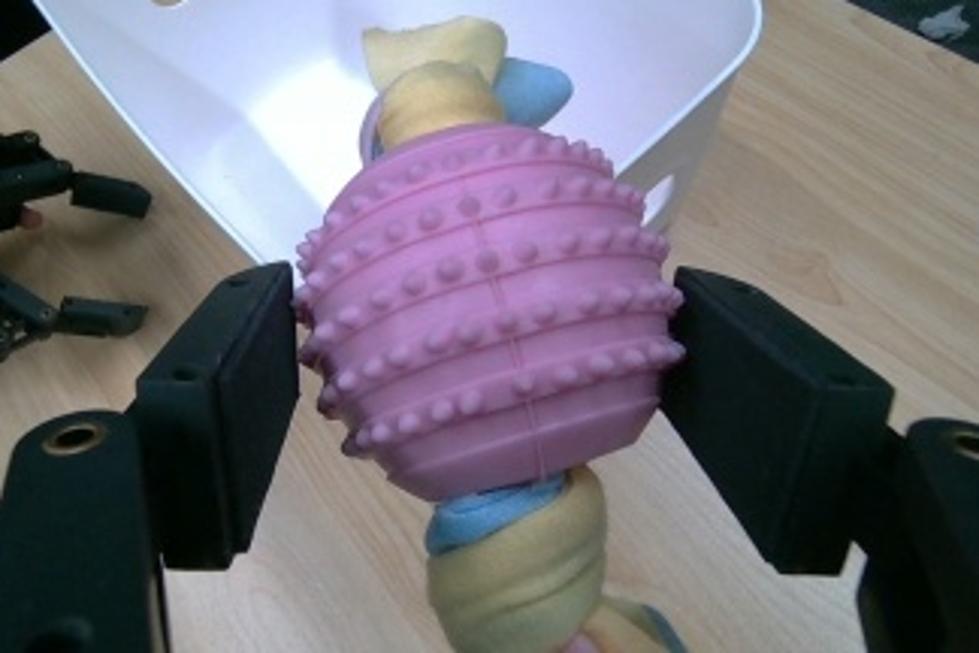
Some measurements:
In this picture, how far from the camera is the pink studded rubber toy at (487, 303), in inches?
3.1 in
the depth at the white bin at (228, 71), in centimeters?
37.6 cm
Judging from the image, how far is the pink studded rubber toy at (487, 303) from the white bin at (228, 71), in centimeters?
34.5 cm
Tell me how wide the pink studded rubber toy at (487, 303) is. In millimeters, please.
50 mm
